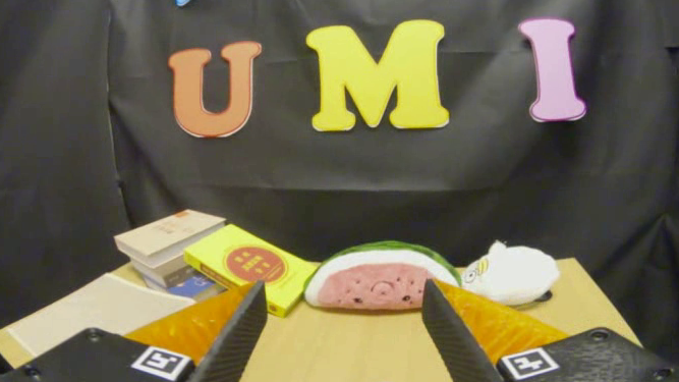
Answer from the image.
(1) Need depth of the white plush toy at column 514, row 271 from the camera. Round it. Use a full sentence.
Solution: Along the camera's viewing axis, the white plush toy at column 514, row 271 is 52 cm out.
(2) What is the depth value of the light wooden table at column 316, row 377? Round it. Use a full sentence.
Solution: The depth of the light wooden table at column 316, row 377 is 44 cm.
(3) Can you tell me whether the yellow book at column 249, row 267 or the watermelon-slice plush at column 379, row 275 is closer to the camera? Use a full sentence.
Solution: Of the yellow book at column 249, row 267 and the watermelon-slice plush at column 379, row 275, the camera is closer to the watermelon-slice plush.
